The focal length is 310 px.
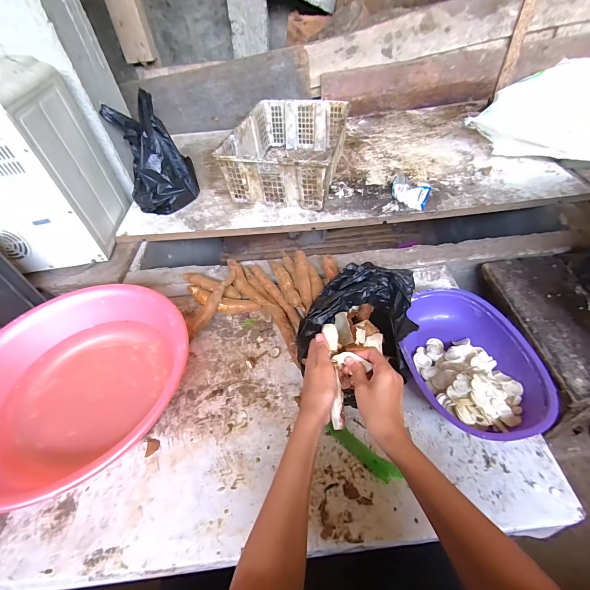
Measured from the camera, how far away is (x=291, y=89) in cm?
132.9

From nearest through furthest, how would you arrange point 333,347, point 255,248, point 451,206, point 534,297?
1. point 333,347
2. point 534,297
3. point 451,206
4. point 255,248

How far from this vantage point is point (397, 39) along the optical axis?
1.277 m

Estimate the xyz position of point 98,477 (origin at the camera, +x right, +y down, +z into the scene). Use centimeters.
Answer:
(-33.4, 31.1, 53.6)

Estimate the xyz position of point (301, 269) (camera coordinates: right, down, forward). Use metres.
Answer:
(0.016, -0.063, 0.765)

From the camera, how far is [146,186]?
3.080 feet

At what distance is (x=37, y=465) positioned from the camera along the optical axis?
519mm

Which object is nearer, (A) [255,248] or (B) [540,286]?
(B) [540,286]

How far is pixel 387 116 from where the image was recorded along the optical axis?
4.518ft

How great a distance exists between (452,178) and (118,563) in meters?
1.218

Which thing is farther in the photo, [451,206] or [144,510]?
[451,206]

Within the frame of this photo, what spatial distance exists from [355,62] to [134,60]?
34.99 inches

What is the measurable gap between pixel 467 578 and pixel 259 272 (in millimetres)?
665

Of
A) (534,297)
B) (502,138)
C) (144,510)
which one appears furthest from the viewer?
(502,138)

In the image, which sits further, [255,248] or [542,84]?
[255,248]

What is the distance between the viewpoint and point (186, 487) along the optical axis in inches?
20.35

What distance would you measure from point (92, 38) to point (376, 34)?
100.7 cm

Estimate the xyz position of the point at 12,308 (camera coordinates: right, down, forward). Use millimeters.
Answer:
(-658, 32, 732)

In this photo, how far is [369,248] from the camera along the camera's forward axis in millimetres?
1763

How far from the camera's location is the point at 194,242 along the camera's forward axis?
1.365 metres

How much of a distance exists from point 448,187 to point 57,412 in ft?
3.803

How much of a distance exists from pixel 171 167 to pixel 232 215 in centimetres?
23.7

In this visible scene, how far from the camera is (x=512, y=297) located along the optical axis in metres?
0.697
